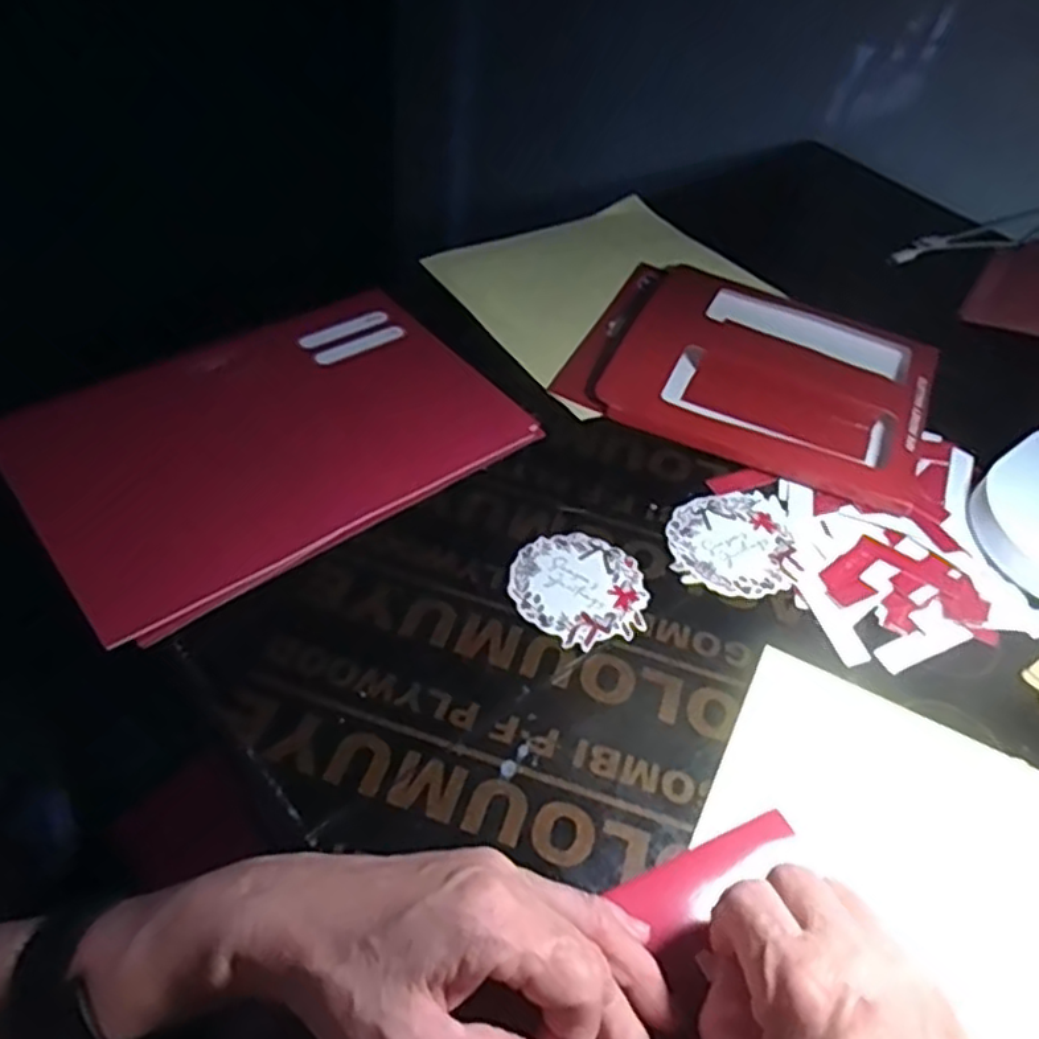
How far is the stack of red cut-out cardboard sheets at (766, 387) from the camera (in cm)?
58.6
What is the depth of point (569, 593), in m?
0.45
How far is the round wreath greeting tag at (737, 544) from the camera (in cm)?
47.9
